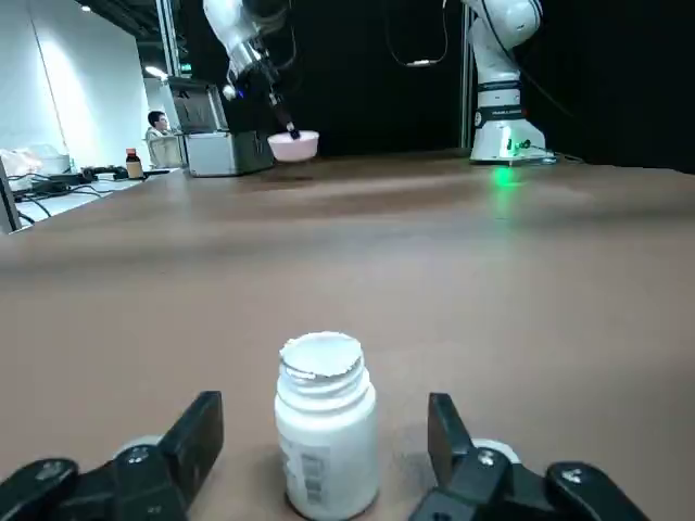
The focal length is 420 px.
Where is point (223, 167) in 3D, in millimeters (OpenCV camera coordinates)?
(-361, -282, 1201)

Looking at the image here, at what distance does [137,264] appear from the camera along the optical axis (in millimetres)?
428

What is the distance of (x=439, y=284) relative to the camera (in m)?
0.332

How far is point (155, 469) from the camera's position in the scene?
95 mm

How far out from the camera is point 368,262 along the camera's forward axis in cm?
39.5

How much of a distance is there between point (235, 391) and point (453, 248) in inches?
10.91

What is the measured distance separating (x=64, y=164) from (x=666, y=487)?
1.676 m

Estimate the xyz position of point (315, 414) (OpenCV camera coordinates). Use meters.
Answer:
(-0.010, 0.044, 0.124)

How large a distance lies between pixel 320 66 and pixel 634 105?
3.645 feet

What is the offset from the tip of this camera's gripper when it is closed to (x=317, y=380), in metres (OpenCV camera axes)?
(-0.001, -0.017, -0.032)

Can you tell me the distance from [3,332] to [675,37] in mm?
1121

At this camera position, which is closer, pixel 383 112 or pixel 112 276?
pixel 112 276

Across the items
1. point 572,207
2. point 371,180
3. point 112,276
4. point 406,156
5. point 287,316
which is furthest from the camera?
point 406,156

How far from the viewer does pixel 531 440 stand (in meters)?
0.168

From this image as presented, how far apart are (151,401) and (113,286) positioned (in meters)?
0.203

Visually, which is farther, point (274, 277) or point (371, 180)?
point (371, 180)

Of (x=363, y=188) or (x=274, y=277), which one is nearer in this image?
(x=274, y=277)

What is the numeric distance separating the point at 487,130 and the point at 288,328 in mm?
1034

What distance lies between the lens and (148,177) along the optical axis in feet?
4.537

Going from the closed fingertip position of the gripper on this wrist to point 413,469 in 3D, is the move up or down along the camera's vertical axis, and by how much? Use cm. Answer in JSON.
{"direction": "down", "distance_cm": 2.6}

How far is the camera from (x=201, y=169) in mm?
1222

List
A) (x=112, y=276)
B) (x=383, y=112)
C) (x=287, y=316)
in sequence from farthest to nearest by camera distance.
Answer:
(x=383, y=112) → (x=112, y=276) → (x=287, y=316)

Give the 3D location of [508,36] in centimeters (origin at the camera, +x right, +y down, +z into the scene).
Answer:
(38.9, -56.2, 101.9)

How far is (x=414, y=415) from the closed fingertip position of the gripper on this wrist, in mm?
51

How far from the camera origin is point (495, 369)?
21.7cm

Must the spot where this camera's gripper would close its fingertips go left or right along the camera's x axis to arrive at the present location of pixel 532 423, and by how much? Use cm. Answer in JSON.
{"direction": "right", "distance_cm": 8.6}

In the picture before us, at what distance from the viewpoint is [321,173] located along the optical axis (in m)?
1.144
